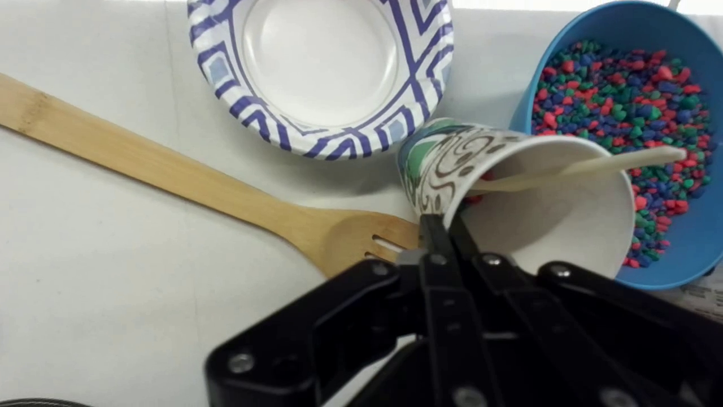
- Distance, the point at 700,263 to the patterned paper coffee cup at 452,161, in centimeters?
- Roughly 20.0 centimeters.
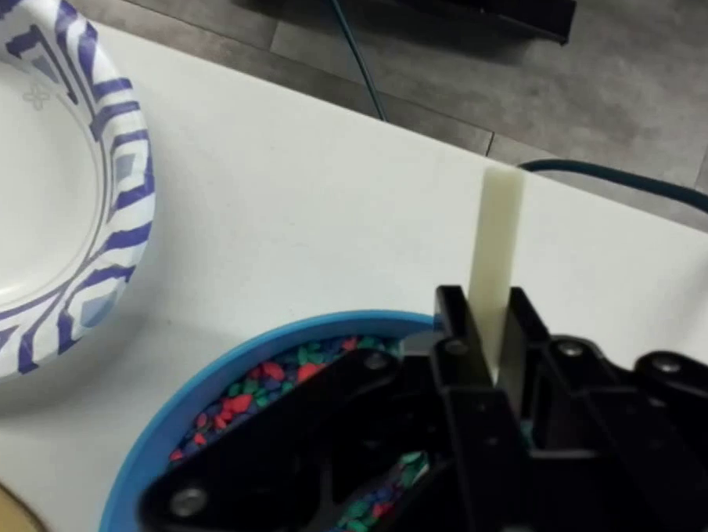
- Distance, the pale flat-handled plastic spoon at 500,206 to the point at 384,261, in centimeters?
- Roughly 11.7 centimeters.
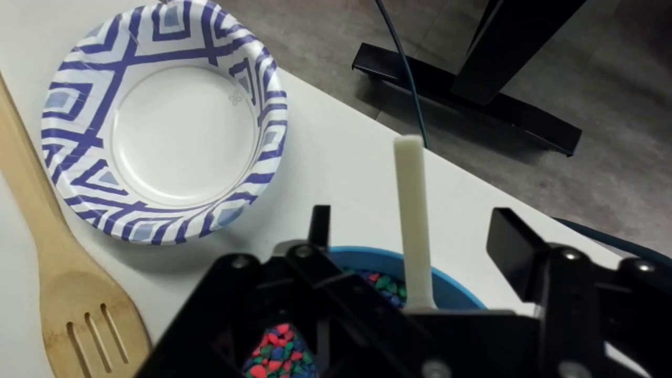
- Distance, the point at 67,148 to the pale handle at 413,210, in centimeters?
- Roughly 21.7 centimeters.
